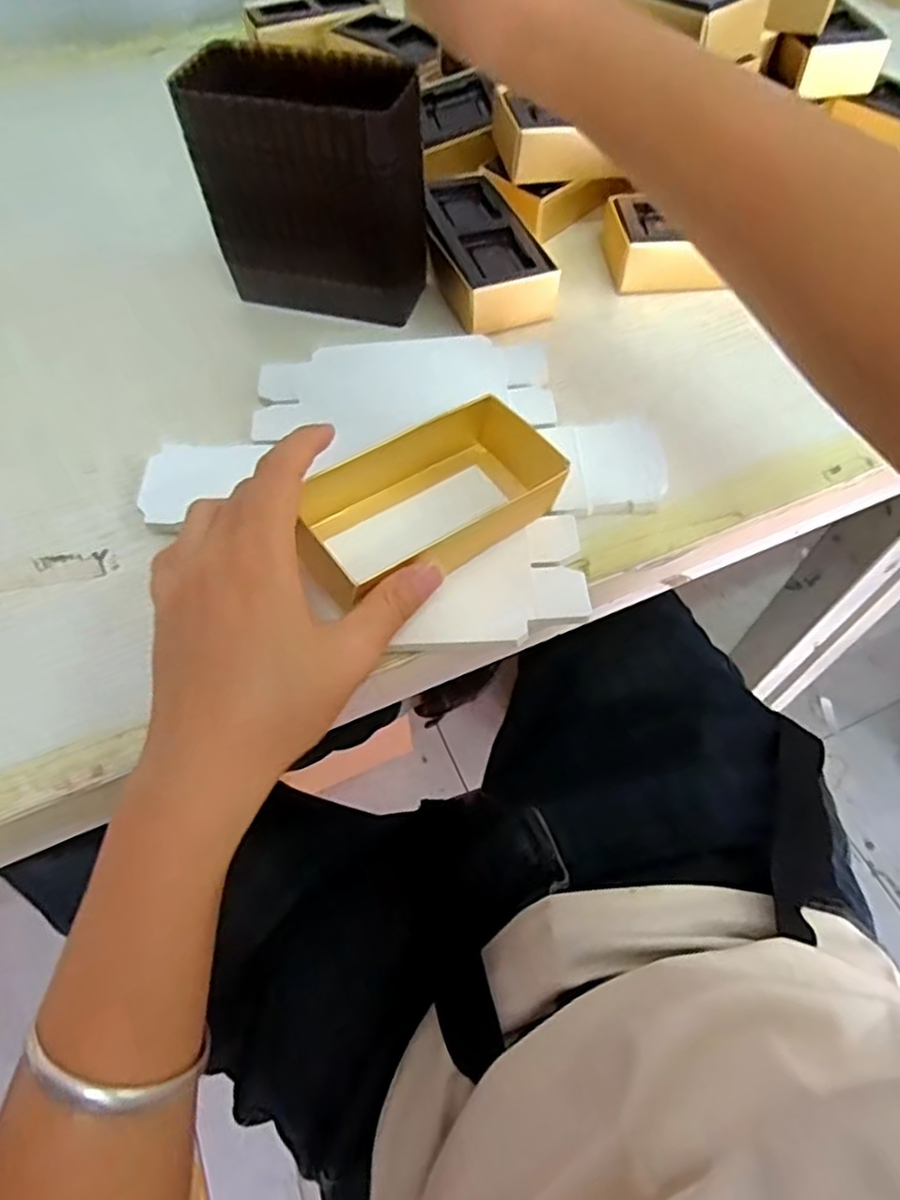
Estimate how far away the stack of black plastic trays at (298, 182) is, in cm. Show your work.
Edge pixels: (296, 48), (296, 311)
Real size ≈ 14.5 cm
Size in the image = 311 - 48 = 263 px
Focal length ≈ 680 px
Depth = focal length × real size / size in the image = 680 × 14.5 / 263 = 37.5 cm
